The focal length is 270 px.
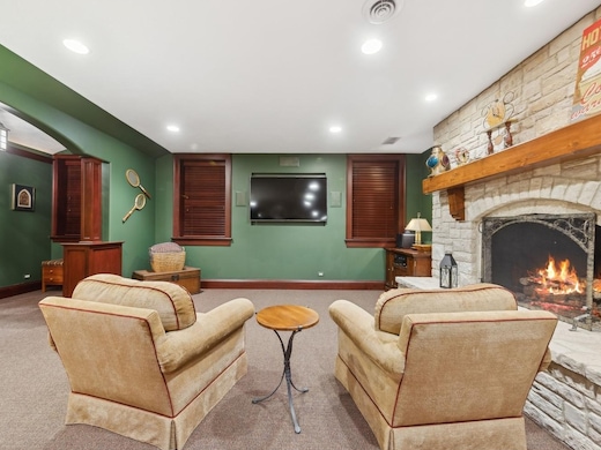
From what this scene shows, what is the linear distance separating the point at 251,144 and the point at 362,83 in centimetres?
234

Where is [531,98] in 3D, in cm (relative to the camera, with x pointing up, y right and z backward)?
(103, 186, -229)

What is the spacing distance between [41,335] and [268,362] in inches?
99.8

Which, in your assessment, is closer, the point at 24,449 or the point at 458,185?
the point at 24,449

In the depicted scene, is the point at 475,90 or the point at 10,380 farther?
the point at 475,90

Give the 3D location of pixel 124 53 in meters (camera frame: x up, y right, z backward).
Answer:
(1.34, -1.38, -2.02)

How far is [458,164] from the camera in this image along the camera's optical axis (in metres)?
3.00

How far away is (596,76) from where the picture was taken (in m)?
1.77

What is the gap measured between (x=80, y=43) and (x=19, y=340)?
288cm

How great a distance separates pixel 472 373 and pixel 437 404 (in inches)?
8.9

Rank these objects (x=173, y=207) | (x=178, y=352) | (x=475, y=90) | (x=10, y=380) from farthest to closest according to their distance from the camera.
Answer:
(x=173, y=207)
(x=475, y=90)
(x=10, y=380)
(x=178, y=352)

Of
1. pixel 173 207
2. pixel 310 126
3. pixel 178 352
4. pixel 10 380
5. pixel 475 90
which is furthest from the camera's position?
pixel 173 207

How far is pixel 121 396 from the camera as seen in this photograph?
1398mm

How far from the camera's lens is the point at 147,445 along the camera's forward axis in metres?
1.38

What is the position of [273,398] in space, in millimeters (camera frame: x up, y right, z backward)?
(-1192, -193, -1819)

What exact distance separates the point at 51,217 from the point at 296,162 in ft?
15.2

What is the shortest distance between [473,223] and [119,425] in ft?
11.2

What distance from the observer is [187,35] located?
1.86 metres

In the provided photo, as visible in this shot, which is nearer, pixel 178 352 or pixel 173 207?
pixel 178 352

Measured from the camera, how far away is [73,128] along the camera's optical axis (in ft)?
10.2

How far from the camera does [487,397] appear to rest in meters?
1.36

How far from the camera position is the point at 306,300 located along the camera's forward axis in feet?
14.1

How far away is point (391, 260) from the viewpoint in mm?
4775
